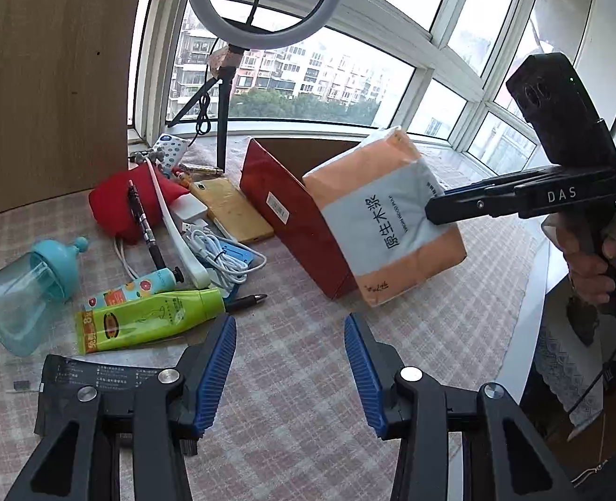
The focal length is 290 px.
When you look at this picture and think about how far things are from the camera, which would you say is nearer, point (153, 230) or point (113, 350)?
a) point (113, 350)
b) point (153, 230)
Answer: a)
Guess how far point (466, 65) is from the lens.
a) 53.5 centimetres
b) 93.6 centimetres
Answer: b)
Give me the depth of point (294, 207).
a) 35.8 centimetres
b) 122.4 centimetres
c) 66.2 centimetres
d) 19.3 centimetres
Answer: a)
